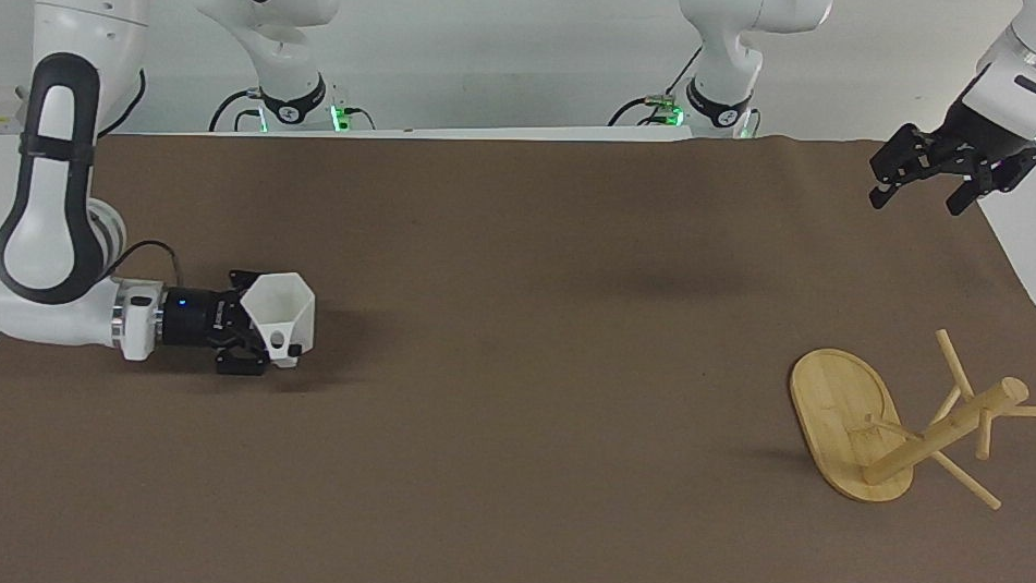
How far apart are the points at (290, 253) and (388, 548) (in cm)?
49.4
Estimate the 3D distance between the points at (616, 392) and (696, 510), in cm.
18.4
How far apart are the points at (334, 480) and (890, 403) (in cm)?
76.9
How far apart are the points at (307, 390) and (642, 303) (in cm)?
51.5
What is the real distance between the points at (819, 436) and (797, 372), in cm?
9.9
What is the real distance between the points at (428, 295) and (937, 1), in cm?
160.4
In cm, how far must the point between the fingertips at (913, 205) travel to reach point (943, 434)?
25.2
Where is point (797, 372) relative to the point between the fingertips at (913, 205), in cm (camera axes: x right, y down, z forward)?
-2.8, 21.9, 22.3
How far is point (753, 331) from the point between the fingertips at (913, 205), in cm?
32.6
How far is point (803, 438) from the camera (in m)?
0.908
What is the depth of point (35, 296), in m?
0.693
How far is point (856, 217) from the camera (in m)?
1.142
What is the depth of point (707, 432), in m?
0.920
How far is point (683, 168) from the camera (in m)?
1.209
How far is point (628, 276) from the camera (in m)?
1.072
